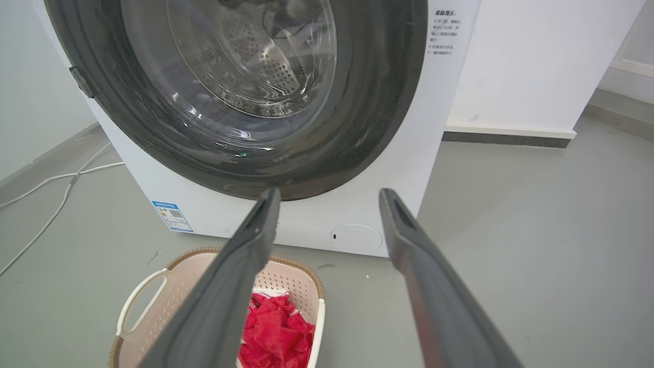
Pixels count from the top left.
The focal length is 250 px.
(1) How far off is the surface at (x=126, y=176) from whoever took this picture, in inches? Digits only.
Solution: 37.0
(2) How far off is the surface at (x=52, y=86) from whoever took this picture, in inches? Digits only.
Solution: 37.8
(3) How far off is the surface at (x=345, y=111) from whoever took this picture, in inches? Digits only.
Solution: 13.2
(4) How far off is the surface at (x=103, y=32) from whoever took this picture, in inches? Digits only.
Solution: 13.0
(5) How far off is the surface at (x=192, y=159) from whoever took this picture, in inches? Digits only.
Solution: 17.4
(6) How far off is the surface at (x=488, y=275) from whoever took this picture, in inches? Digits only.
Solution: 22.7
